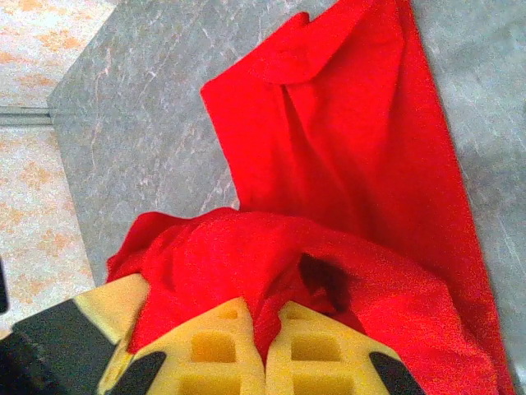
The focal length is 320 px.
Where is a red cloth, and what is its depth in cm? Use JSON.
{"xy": [327, 118], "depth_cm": 22.6}
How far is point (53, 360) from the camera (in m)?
0.16
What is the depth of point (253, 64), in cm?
25.9
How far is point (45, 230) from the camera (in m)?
0.65
